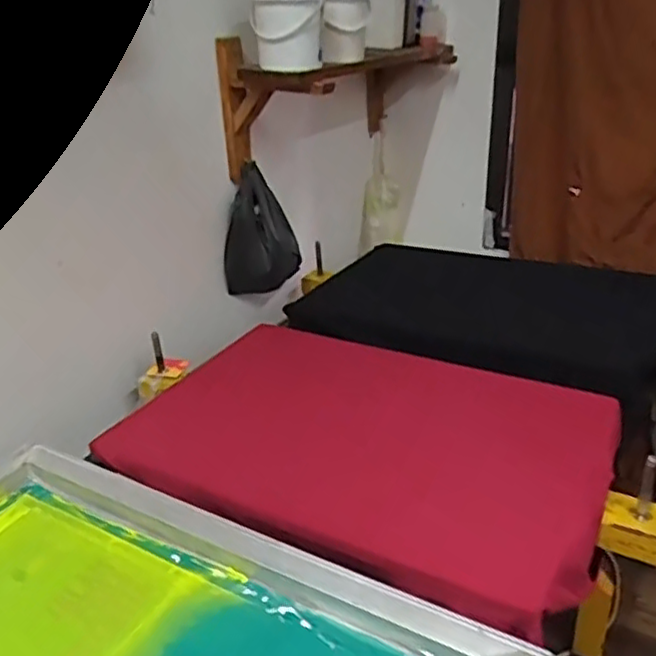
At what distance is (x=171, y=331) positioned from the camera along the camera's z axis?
1.412 metres

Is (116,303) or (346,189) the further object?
(346,189)

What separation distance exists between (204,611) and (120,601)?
8.9 cm

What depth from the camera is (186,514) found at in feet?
2.391

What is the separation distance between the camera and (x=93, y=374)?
138.3 centimetres

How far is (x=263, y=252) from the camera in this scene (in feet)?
4.256

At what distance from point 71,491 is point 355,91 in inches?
45.15

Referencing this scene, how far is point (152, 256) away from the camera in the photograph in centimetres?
136.7

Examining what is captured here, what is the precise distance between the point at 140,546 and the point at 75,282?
2.473 ft

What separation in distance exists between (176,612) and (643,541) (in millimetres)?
496

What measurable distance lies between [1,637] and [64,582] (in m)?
0.075

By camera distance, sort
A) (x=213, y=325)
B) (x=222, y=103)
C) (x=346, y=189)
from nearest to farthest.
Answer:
(x=222, y=103) < (x=213, y=325) < (x=346, y=189)

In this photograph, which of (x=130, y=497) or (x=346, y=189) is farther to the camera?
(x=346, y=189)

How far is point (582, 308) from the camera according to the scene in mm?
1322

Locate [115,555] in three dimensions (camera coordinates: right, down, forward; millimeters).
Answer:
(-227, 243, 717)

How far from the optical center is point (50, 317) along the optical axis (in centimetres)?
131.9

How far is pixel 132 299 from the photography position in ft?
4.530

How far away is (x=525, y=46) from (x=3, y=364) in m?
1.256

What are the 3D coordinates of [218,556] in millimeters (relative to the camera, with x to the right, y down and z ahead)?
(-113, 236, 693)

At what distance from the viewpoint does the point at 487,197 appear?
170.1cm

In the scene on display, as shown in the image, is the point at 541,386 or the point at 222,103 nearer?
the point at 541,386

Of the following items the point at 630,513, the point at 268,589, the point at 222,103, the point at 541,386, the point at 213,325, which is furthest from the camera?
the point at 213,325

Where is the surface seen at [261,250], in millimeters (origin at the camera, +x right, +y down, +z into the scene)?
(-128, -150, 1298)
